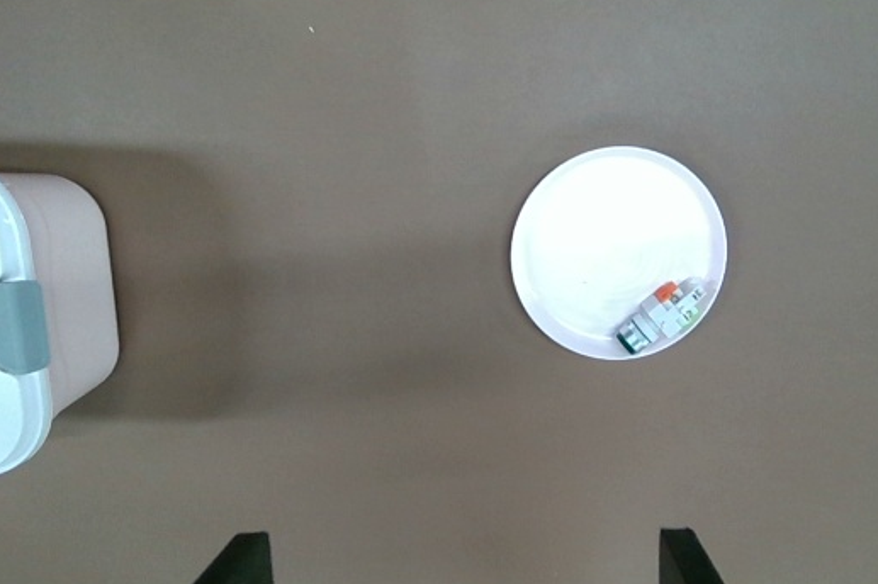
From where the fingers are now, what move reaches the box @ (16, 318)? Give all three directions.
324mm left / 17mm up / 288mm forward.
